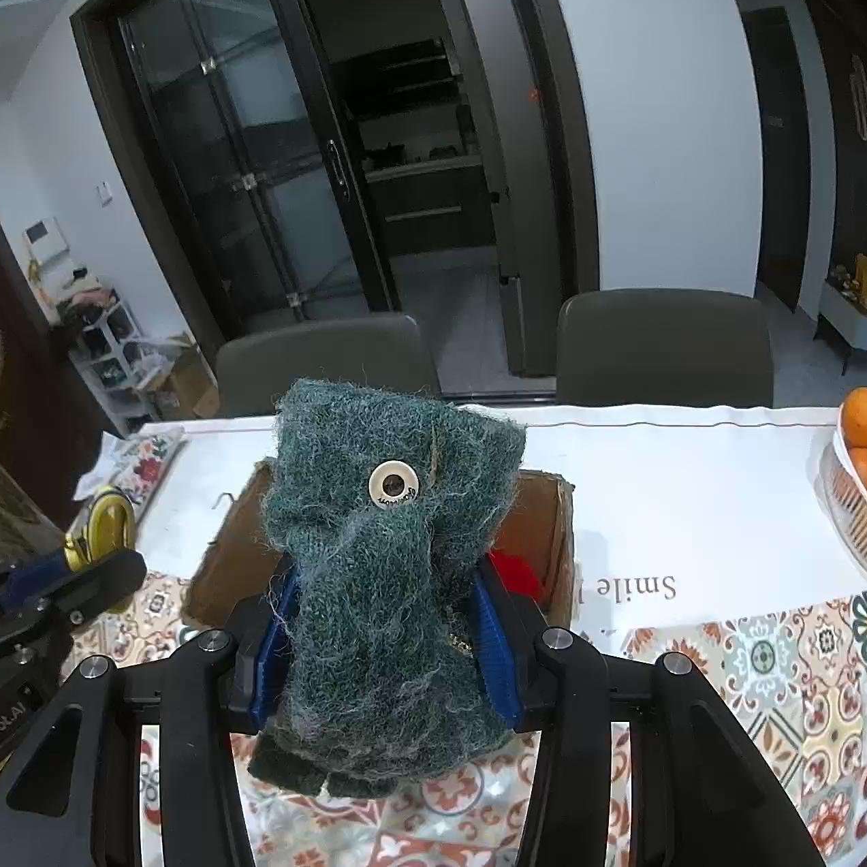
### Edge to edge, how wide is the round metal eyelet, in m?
0.011 m

